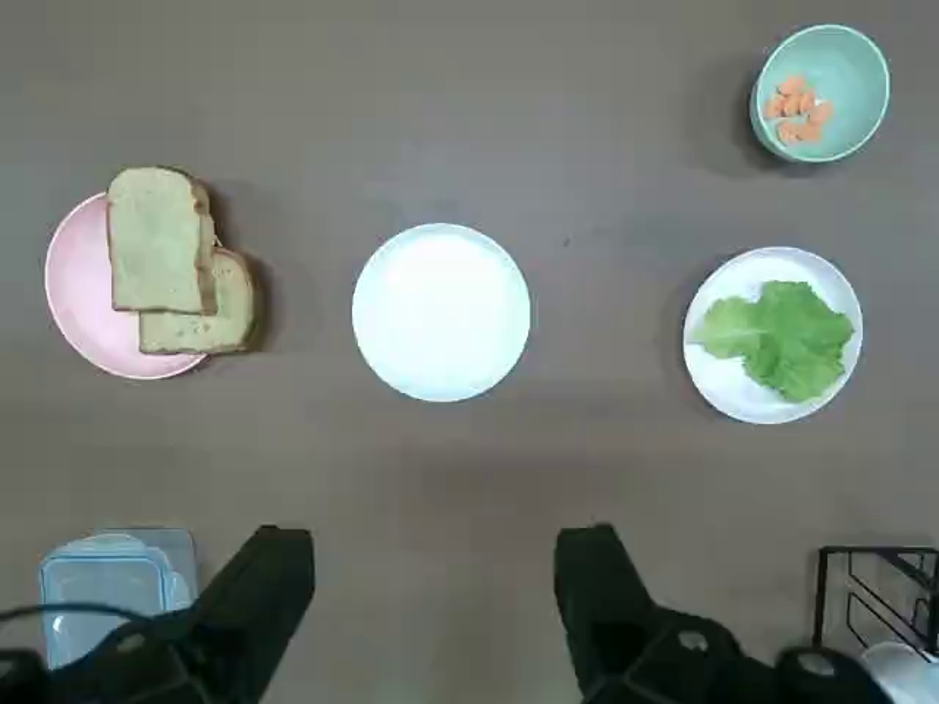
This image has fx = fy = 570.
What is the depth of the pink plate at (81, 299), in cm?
57.9
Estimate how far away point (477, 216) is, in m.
0.60
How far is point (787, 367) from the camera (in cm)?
59.1
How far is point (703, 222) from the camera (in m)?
0.59
